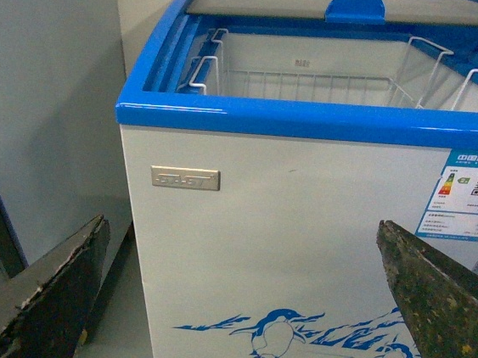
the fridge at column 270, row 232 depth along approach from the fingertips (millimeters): 210
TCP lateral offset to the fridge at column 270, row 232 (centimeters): right by 6
